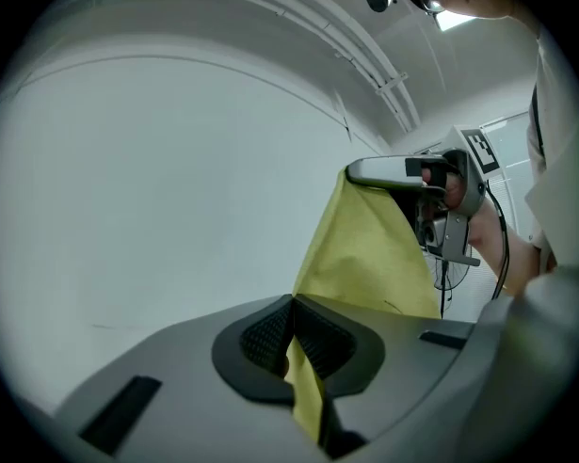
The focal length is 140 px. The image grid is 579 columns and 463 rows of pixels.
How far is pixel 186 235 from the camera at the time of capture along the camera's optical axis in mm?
322

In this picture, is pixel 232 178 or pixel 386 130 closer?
pixel 232 178

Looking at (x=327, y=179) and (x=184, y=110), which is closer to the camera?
(x=184, y=110)

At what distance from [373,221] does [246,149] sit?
0.48m

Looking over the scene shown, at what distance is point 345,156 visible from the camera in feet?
2.64

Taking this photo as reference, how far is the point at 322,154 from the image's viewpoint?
2.209 feet

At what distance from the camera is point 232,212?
39.6 centimetres

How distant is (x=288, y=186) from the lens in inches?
20.51

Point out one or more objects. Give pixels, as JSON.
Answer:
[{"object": "cloth", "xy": [362, 257]}]

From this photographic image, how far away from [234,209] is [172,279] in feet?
0.83

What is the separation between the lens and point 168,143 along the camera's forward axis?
11.96 inches

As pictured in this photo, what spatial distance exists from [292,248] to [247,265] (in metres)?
0.17

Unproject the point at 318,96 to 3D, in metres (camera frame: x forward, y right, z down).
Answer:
(0.830, 0.229, -1.049)

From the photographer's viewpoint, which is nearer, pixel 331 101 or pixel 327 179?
pixel 327 179

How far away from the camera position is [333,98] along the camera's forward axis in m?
0.97

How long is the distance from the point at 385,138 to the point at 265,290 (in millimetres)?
2411

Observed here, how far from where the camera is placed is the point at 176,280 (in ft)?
0.96

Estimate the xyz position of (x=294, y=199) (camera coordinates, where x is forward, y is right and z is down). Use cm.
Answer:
(52.7, 1.8, -12.3)
